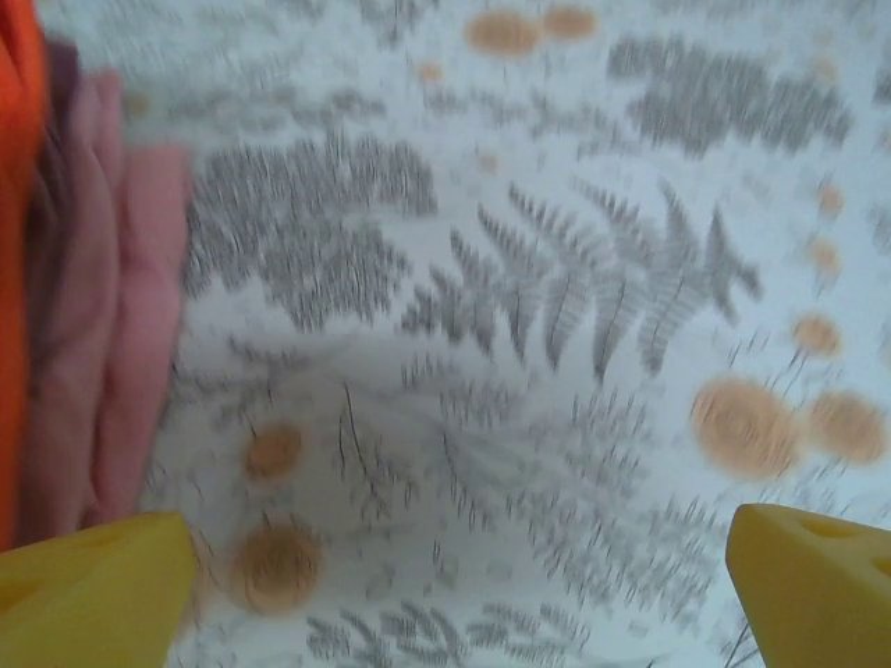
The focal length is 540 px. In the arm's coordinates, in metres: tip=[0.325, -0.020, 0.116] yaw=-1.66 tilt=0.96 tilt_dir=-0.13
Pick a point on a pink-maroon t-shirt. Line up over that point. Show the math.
Pink-maroon t-shirt: at (119, 320)
Spot straight below the gripper: (443, 581)
Offset right in the image: about -0.118 m
Offset up in the image: about 0.084 m
Image right, in the arm's axes = (cos(yaw), sin(yaw)) = (cos(-1.66), sin(-1.66)) = (-0.089, -0.996)
Image up, in the arm's axes = (-sin(yaw), cos(yaw)) = (0.996, -0.089)
Move = offset right * image right + offset up * image up = -0.118 * (-0.089, -0.996) + 0.084 * (0.996, -0.089) = (0.094, 0.110) m
Goal = tip + move = (0.325, -0.020) + (0.094, 0.110) = (0.419, 0.090) m
Length of the move = sqrt(0.094^2 + 0.110^2) = 0.145 m
Lined up to begin with (within 0.02 m)? 0.145 >= 0.02, so no
